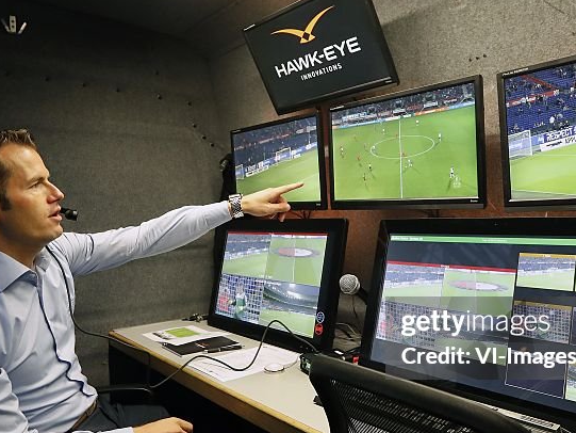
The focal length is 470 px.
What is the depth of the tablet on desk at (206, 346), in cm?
183.1
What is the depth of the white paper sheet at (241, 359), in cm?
161.9
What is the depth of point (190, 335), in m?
2.053
